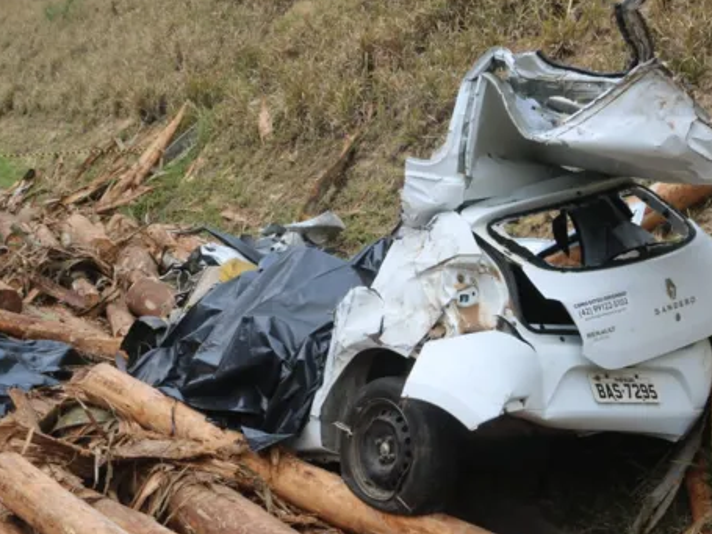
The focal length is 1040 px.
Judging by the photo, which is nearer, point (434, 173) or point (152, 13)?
point (434, 173)

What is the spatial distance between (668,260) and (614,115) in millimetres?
949

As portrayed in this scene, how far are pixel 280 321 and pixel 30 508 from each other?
2.01 meters

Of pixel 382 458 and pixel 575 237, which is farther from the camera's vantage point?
pixel 575 237

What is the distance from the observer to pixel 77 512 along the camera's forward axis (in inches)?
184

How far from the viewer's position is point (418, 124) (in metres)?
11.9

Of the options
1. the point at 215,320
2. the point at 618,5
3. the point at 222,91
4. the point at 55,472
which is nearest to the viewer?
the point at 618,5

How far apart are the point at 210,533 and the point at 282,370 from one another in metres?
1.26

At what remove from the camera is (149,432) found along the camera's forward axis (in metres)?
6.19

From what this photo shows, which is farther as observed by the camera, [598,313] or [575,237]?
[575,237]

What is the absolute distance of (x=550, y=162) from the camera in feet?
18.6

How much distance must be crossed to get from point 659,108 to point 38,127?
2253 cm

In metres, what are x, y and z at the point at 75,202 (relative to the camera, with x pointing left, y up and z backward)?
(4.34, 1.00, -15.84)

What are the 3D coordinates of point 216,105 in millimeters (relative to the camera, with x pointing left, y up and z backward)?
(2287, 2648, -16898)

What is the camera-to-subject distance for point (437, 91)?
39.2 feet

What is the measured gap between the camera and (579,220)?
19.0ft

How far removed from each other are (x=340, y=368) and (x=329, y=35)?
10.5 m

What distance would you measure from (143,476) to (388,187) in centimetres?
637

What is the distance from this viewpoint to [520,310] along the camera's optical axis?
4.98 metres

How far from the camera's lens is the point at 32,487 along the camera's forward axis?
4.92m

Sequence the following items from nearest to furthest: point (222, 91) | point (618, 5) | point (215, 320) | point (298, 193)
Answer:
point (618, 5) → point (215, 320) → point (298, 193) → point (222, 91)

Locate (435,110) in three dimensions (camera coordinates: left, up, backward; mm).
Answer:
(-904, 1780, -11857)

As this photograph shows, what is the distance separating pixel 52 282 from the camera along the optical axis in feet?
35.6
